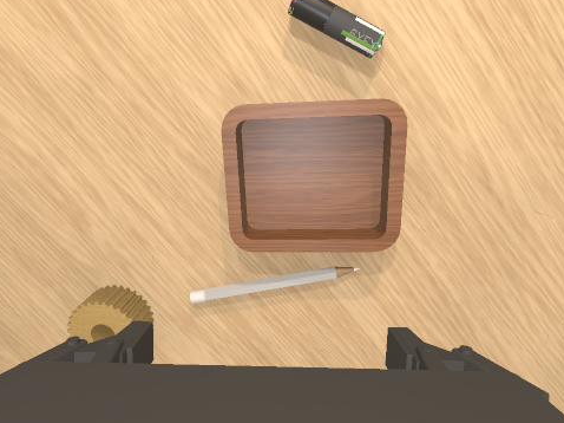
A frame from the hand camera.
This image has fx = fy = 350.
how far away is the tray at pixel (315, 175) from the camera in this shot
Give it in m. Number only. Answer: 0.210
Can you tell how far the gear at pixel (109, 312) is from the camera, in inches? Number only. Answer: 8.8
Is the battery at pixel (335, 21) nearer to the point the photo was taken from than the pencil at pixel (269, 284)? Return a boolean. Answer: true
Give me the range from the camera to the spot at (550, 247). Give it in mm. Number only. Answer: 216
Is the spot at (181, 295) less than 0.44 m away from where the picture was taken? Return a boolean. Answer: true
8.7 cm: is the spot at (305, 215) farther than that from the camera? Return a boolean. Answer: true
